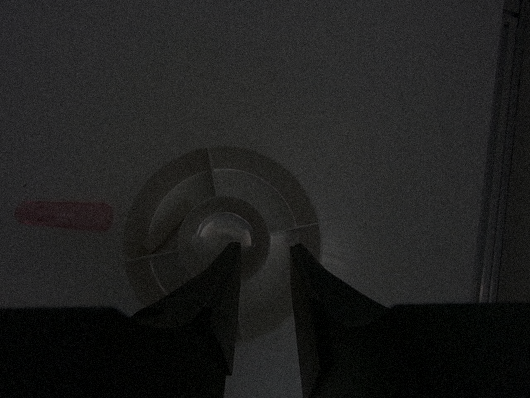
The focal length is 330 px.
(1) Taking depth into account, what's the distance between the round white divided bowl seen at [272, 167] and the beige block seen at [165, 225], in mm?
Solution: 97 millimetres
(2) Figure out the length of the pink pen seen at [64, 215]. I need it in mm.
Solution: 90 millimetres
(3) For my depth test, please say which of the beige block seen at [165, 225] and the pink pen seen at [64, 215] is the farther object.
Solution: the pink pen
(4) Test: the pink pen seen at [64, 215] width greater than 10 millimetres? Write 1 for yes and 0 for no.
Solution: 1
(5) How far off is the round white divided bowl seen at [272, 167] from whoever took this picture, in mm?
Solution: 262 millimetres
